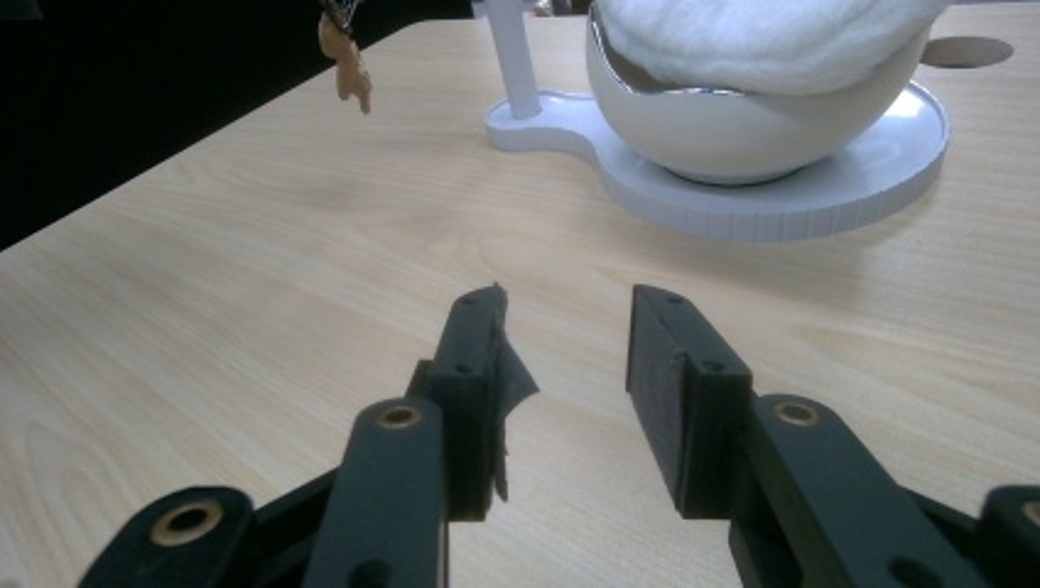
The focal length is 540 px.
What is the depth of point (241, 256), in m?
0.32
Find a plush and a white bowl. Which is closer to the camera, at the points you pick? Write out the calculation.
Plush: pixel (788, 47), depth ≈ 16.6 cm
White bowl: pixel (732, 138), depth ≈ 20.2 cm
Compare the depths: 16.6 < 20.2
Closer to the camera: plush
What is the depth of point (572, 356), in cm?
20.9
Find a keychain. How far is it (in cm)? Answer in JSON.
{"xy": [342, 50], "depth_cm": 27.5}
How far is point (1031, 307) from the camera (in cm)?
18.1
